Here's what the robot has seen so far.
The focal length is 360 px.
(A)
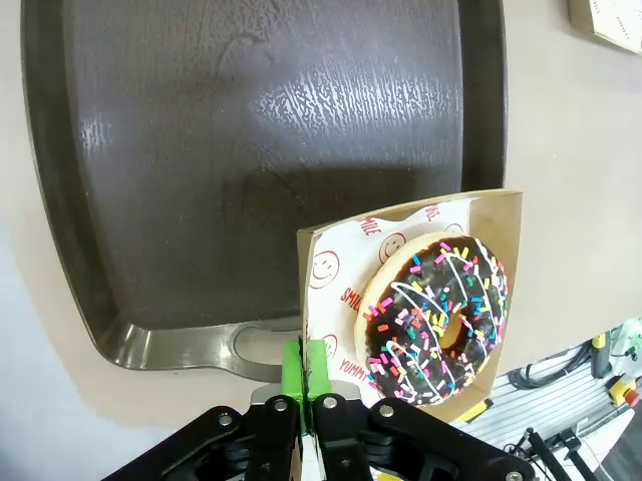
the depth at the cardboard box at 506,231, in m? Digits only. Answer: 0.187
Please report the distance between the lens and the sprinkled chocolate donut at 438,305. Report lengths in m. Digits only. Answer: 0.164
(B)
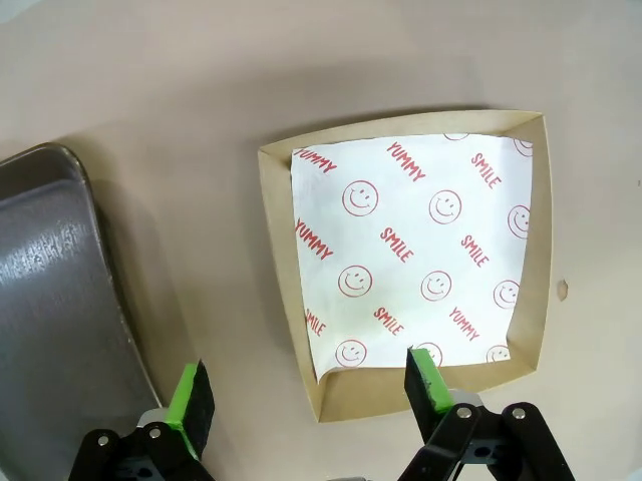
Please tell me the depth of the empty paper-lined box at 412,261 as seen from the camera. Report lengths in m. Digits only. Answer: 0.187
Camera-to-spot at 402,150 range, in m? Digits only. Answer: 0.169
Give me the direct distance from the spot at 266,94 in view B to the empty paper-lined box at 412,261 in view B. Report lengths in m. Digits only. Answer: 0.113
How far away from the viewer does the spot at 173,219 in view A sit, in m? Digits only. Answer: 0.217
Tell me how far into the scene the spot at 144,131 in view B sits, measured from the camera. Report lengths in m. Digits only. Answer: 0.166
